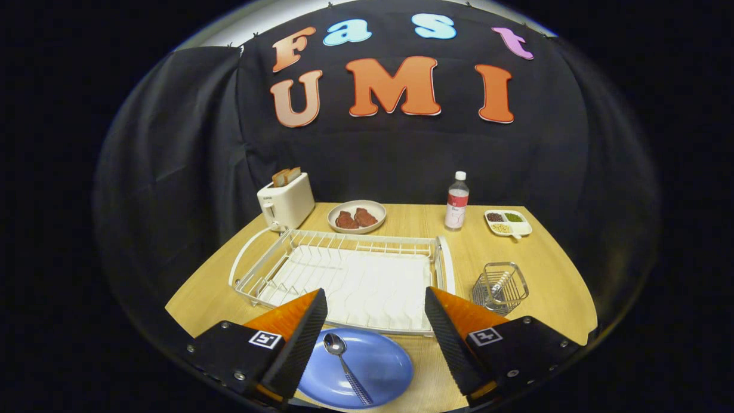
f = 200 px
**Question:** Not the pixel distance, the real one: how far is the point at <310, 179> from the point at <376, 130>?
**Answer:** I'd say 38.8 cm.

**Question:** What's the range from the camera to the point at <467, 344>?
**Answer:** Roughly 5.9 cm.

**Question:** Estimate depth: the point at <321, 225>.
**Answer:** Roughly 62.3 cm from the viewpoint.

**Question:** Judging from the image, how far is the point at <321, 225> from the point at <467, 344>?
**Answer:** Close to 59.6 cm.

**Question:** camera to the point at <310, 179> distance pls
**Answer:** Approximately 86.1 cm.

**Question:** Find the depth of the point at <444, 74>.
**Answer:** Roughly 50.5 cm.

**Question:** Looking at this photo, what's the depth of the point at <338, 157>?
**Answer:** Roughly 77.5 cm.

